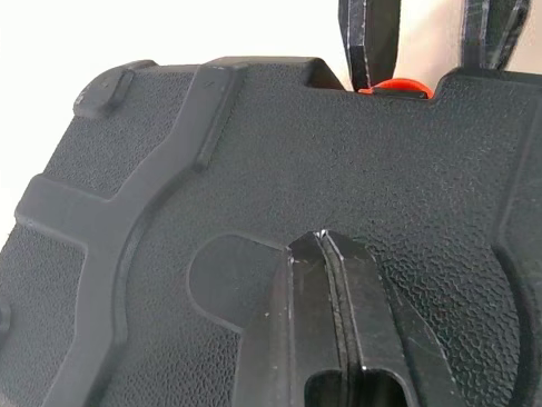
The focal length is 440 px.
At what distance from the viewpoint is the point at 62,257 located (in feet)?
0.482

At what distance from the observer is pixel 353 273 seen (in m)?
0.079

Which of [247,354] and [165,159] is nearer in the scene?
[247,354]

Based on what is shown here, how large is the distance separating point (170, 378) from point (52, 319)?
51 mm

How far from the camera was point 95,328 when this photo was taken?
0.417ft

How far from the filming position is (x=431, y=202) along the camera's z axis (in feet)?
0.333

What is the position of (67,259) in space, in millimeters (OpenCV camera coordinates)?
(-67, 19, 145)

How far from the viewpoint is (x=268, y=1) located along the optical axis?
24.4 centimetres

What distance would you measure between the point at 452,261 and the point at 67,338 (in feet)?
0.368

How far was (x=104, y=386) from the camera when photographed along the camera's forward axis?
4.71 inches

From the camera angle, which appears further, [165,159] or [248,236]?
[165,159]

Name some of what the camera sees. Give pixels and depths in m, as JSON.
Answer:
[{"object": "textured lid", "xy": [153, 179], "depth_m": 0.140}]

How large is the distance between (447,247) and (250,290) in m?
0.049

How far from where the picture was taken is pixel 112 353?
12.2cm

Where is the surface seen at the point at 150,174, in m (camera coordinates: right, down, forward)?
(-0.038, -0.009, 0.142)

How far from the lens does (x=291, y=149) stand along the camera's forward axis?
0.124m

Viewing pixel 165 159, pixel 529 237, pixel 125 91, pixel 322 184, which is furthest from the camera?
pixel 125 91

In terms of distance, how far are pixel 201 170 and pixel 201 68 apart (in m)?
0.039
